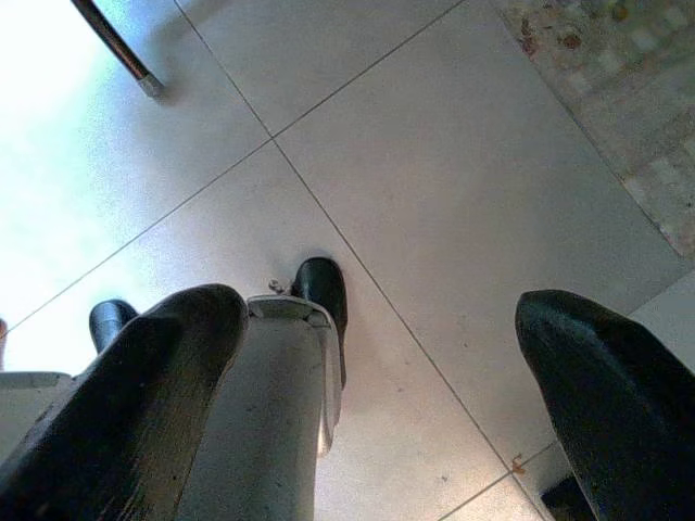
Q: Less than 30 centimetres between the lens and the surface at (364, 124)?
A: no
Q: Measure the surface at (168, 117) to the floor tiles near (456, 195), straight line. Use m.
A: 0.411 metres
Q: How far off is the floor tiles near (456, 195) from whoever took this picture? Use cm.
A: 60.0 centimetres
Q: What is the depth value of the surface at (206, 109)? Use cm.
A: 60.5 centimetres
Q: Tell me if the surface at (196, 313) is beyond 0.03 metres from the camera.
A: yes
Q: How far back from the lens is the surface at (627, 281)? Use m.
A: 0.594 metres
